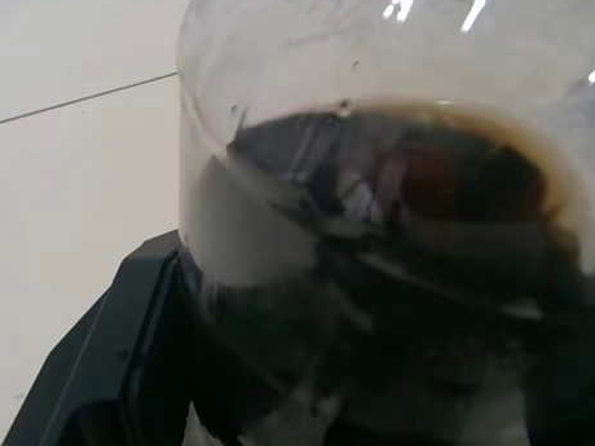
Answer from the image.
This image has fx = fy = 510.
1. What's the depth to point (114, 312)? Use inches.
around 2.7 inches
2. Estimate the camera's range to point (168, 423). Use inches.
around 2.8 inches
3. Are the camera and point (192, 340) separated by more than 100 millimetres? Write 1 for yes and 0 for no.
0
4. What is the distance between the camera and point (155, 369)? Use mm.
around 67 millimetres
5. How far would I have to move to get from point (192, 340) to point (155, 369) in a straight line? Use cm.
around 0.9 centimetres
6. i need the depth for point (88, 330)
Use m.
around 0.067 metres
